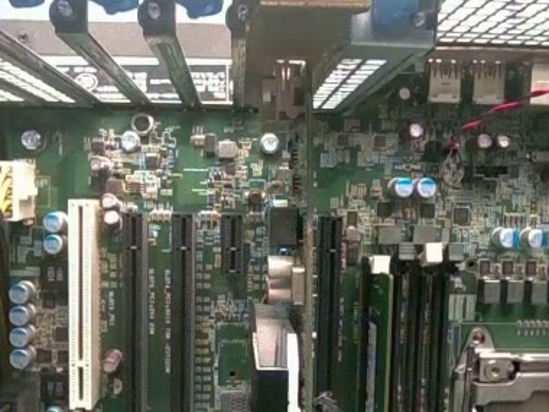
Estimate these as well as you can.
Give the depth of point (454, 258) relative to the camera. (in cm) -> Approx. 23.0 cm.
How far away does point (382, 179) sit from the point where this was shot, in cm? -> Approx. 24.6 cm.
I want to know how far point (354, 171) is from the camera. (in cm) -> Approx. 24.5 cm.
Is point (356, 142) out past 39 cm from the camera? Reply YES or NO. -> NO.
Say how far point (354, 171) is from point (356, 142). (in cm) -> Approx. 1.2 cm.
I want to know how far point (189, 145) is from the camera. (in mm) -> Approx. 241 mm.
